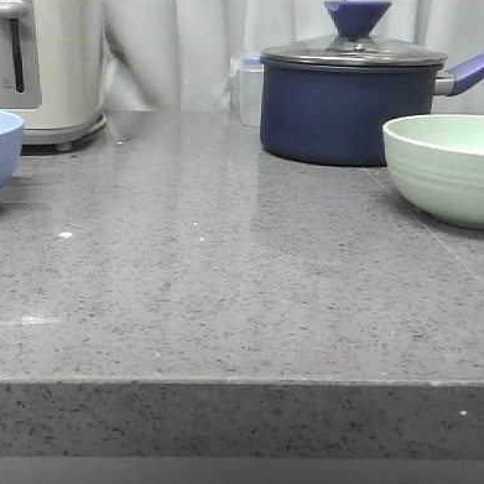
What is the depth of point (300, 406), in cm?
24.8
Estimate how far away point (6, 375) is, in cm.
24.4
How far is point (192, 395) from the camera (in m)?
0.246
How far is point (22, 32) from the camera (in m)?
0.537
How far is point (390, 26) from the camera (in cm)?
81.4
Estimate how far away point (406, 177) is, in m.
0.389
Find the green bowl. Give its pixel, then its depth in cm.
(472, 171), 35.5 cm
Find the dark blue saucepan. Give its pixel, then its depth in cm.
(316, 115), 53.3 cm
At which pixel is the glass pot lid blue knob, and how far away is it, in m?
(357, 19), 0.551 m
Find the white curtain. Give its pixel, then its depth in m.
(166, 47), 0.837 m
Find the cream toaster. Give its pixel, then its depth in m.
(31, 55), 0.543 m
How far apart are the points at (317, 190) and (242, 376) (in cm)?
34.6
